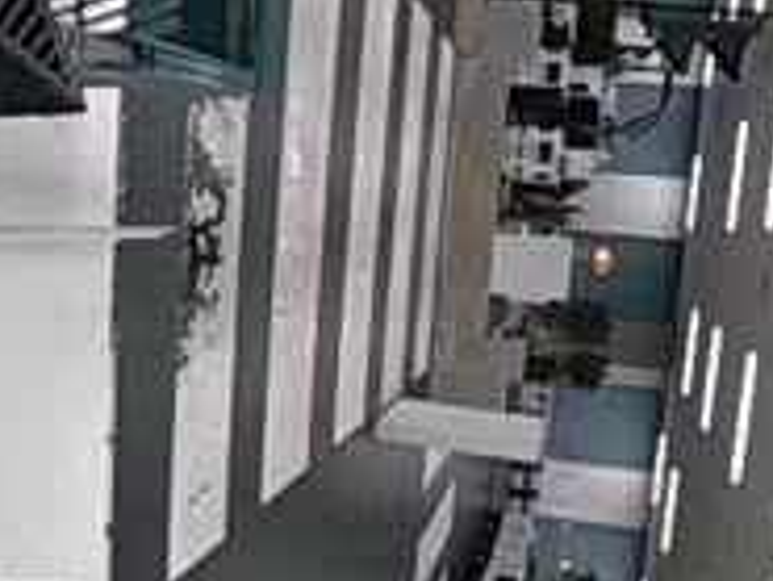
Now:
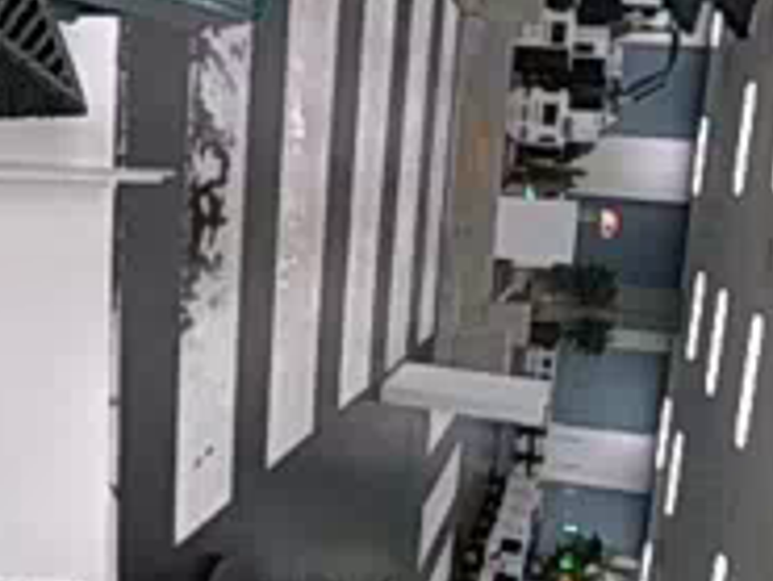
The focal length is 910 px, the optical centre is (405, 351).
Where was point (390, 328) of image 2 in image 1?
[386, 363]
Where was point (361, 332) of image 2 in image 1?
[356, 367]
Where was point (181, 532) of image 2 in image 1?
[175, 569]
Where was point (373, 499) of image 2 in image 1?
[368, 535]
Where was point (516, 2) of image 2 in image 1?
[511, 42]
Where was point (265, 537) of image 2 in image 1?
[260, 573]
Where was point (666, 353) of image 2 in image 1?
[661, 388]
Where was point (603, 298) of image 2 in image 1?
[598, 334]
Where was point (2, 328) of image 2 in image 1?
[2, 384]
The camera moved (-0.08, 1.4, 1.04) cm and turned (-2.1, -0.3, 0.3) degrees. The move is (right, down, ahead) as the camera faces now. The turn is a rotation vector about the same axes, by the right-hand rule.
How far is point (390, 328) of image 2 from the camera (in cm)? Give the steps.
In image 1: (386, 363)
Lens distortion: small
With the camera's turn undone = (386, 363) rotated by (2.1, 0.3, -0.3) degrees = (391, 330)
Disparity in y = 330 - 328 = 2 px, too small to triangulate
Depth: about 512.8 cm
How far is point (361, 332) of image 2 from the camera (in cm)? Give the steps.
In image 1: (356, 367)
Lens distortion: small
With the camera's turn undone = (356, 367) rotated by (2.1, 0.3, -0.3) degrees = (361, 334)
Disparity in y = 334 - 332 = 2 px, too small to triangulate
Depth: about 448.4 cm
